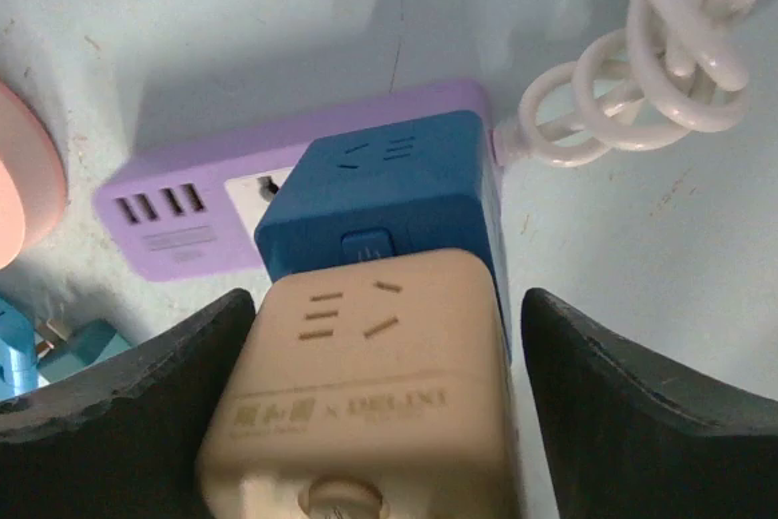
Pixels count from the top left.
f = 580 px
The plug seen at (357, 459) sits sixty millimetres from the gripper's fingertips.
